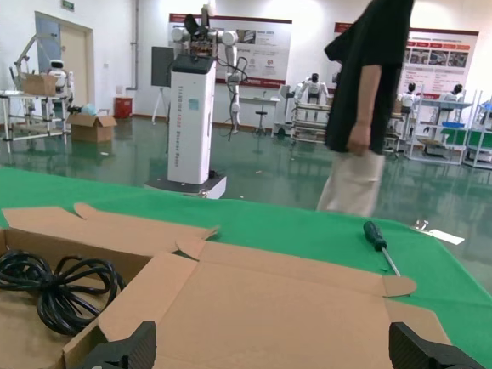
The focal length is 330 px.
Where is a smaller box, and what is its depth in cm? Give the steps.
Location: (95, 129)
Edges: (72, 127), (112, 129)
Size in the image = sqrt((112 - 72)^2 + (129 - 127)^2) = 40 px
Real size ≈ 59.3 cm
Distance = focal length * real size / size in the image = 330 * 59.3 / 40 = 489.2 cm
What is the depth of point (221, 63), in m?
2.693
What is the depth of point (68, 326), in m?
0.344
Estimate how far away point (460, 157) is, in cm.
563.7
